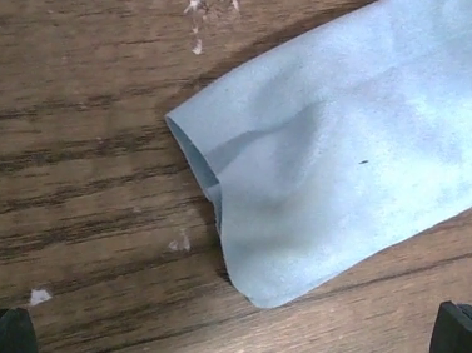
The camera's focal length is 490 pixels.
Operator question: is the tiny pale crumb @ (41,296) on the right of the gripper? No.
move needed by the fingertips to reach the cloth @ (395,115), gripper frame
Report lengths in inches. 2 in right, 1 in up and 2 in forward.
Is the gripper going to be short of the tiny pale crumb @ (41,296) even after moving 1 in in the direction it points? No.
